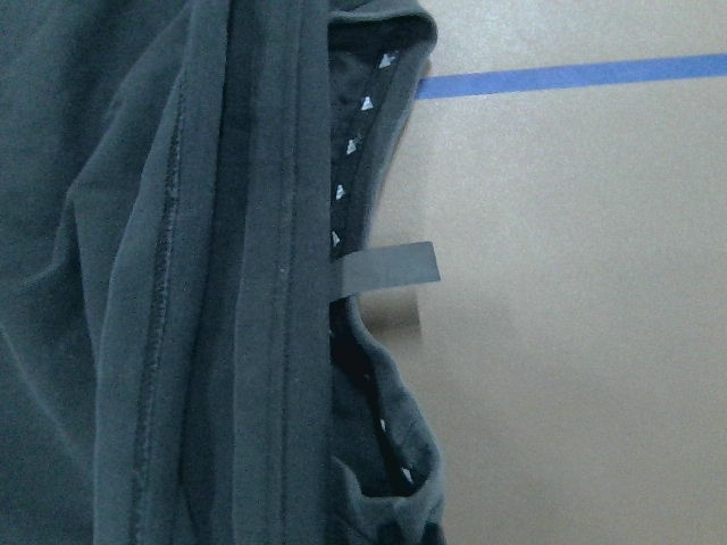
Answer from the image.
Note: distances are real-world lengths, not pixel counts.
the spot at pixel x=556, y=293 to the spot at pixel x=50, y=298 dist:
19.5 cm
the spot at pixel x=648, y=86 distance from lens:
21.8 cm
range to the spot at pixel x=50, y=298:
20.0 cm
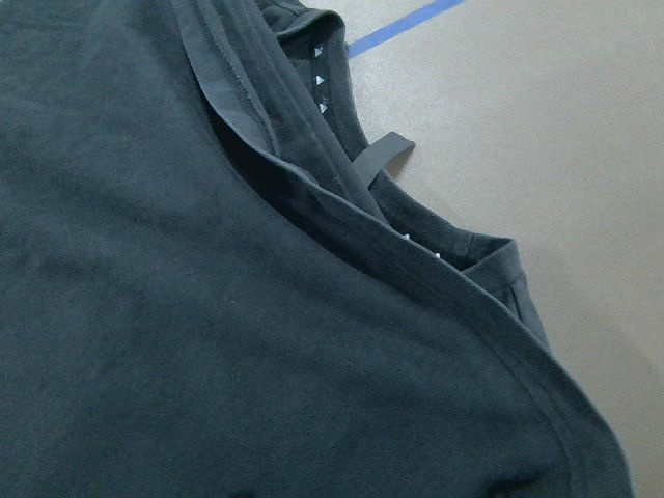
the spot at pixel x=417, y=62 to the spot at pixel x=439, y=369 dist:
18.1 cm
the spot at pixel x=132, y=304 distance from lens:
24.6 cm
range to the spot at pixel x=417, y=62:
28.7 cm
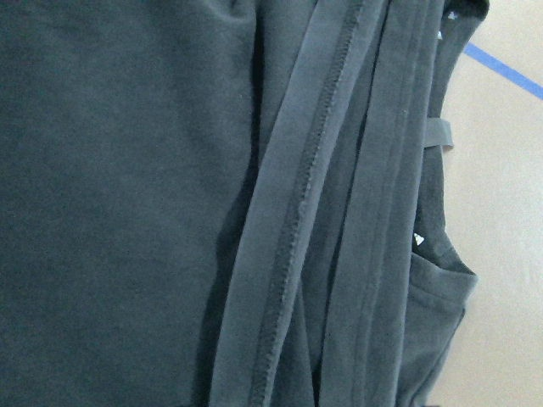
the spot at pixel x=36, y=97 to the spot at pixel x=276, y=47 dist:
10.1 cm
the spot at pixel x=506, y=15 distance from lens:
28.5 cm
range to the spot at pixel x=36, y=97:
14.7 cm
